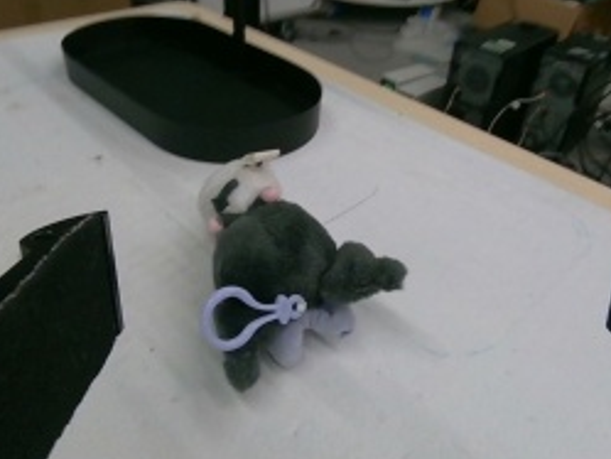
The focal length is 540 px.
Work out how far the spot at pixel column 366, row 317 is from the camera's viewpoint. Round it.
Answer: The picture puts the spot at pixel column 366, row 317 at a depth of 0.29 meters.
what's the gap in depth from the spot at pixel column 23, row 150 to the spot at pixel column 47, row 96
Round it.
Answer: Relative to the camera, the spot at pixel column 47, row 96 is deeper than the spot at pixel column 23, row 150 by 0.07 meters.
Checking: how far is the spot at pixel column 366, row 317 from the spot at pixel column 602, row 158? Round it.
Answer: A string stretched from the spot at pixel column 366, row 317 to the spot at pixel column 602, row 158 would measure 1.74 meters.
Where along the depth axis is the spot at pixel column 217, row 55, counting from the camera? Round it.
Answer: The distance between the lens and the spot at pixel column 217, row 55 is 0.55 meters.
